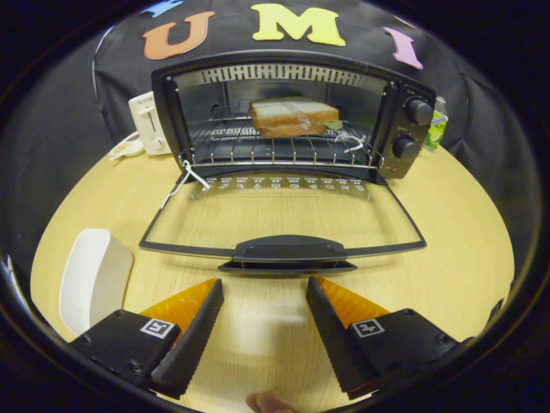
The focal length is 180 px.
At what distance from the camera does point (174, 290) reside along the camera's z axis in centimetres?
14.1

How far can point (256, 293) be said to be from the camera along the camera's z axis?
5.85 inches

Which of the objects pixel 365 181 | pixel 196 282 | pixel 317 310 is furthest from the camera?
pixel 365 181

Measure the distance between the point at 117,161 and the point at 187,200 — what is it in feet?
1.10

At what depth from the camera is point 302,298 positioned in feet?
0.48

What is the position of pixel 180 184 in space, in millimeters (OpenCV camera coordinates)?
(-125, -34, 220)

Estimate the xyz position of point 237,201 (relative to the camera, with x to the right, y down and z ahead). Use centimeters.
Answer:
(-4.8, -0.8, 23.4)

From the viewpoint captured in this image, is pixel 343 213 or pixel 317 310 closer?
pixel 317 310

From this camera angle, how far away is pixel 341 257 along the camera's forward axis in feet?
0.42

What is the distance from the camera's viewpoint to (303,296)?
147mm

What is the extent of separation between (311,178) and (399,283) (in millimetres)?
203

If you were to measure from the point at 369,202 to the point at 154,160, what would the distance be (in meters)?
0.41

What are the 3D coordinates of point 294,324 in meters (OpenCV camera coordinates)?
(0.018, 0.115, 0.126)

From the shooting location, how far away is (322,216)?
0.709 ft

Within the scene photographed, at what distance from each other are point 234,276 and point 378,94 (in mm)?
295

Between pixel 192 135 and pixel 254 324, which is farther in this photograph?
pixel 192 135

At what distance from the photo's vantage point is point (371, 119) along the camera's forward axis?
0.676ft

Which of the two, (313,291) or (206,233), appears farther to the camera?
(206,233)

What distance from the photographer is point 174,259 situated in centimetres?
16.7

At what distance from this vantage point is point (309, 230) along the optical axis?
0.20 metres

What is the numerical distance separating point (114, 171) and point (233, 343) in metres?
0.46

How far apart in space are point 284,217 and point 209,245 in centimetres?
9.2

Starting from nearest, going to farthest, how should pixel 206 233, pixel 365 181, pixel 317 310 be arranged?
pixel 317 310 → pixel 206 233 → pixel 365 181
